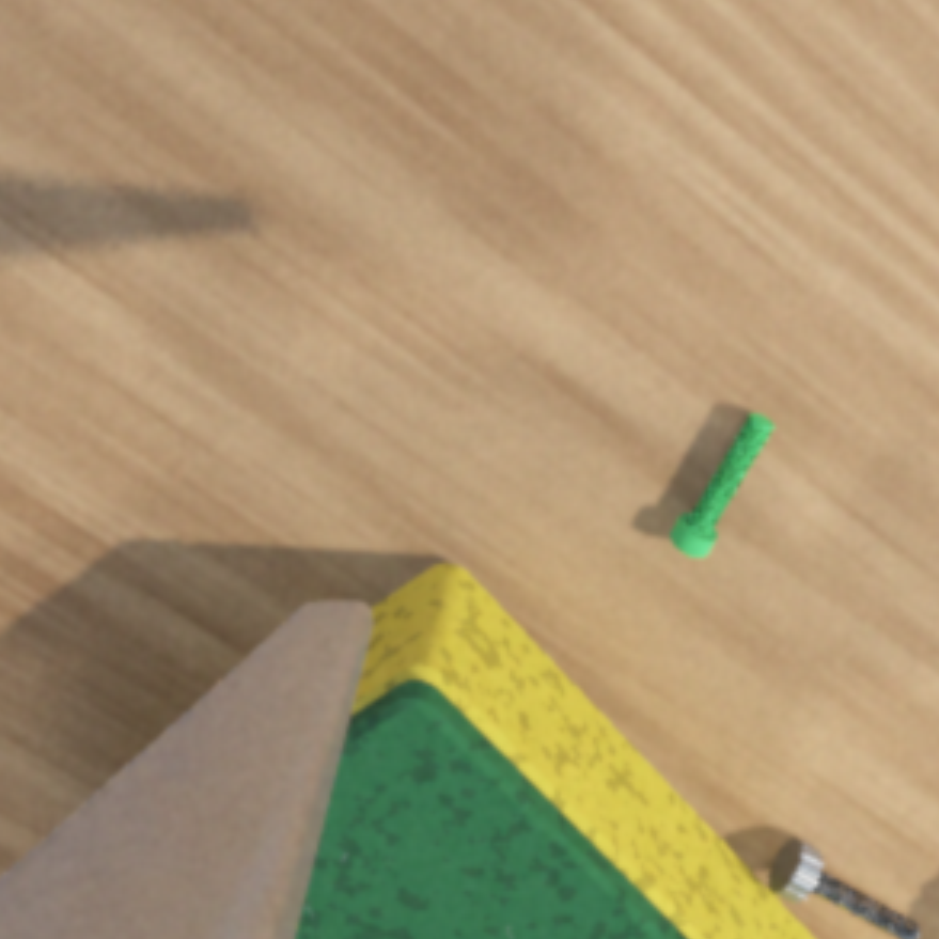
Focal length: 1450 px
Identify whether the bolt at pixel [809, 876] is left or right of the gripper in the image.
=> Easy: right.
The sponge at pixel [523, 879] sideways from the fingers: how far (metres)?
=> From here, 0.030 metres to the left.
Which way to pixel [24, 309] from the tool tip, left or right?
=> Left for pixel [24, 309].
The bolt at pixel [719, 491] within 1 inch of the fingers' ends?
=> no
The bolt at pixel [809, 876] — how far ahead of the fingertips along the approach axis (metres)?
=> About 0.058 metres.
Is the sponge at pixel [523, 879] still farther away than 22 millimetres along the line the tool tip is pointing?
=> yes
